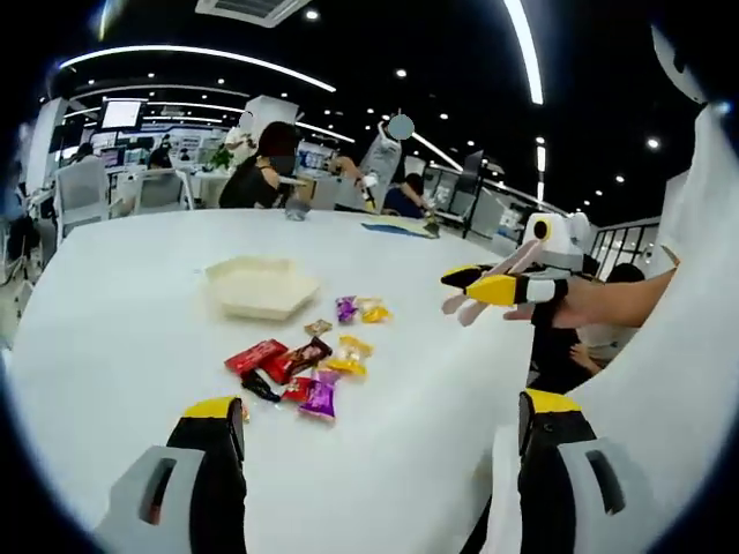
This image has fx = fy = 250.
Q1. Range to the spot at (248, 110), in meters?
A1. 4.090m

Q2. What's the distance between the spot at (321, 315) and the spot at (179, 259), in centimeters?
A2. 37.3cm

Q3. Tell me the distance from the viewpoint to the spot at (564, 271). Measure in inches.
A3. 8.4in

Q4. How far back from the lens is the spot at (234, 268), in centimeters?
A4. 43.7cm

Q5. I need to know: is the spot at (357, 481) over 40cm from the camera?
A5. no

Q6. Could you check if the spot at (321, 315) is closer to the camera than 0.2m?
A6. no

